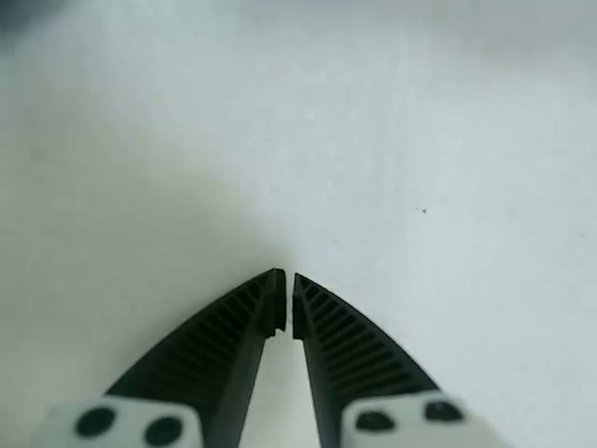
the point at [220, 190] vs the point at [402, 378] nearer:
The point at [402, 378].
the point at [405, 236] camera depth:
13.8 cm.
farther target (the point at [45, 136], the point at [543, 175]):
The point at [543, 175].
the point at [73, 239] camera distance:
12.3 cm.
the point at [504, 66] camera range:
13.6 cm.
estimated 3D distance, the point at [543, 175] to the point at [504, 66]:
3.9 cm.
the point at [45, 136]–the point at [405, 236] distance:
11.2 cm.
